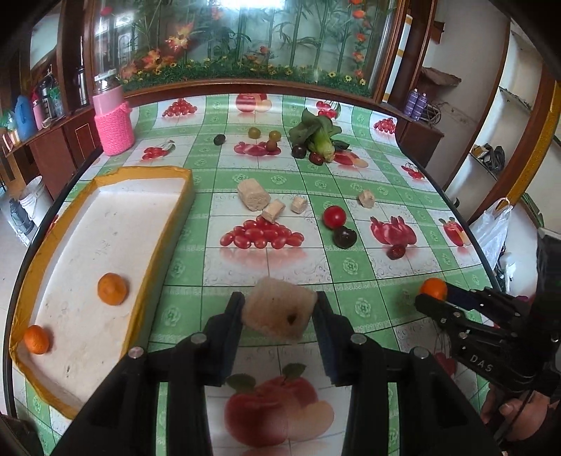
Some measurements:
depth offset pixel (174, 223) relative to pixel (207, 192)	-3.5 inches
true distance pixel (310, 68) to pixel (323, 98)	8.7 inches
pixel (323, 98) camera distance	40.5 inches
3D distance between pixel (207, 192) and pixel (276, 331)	9.6 inches
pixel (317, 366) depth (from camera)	6.5 inches
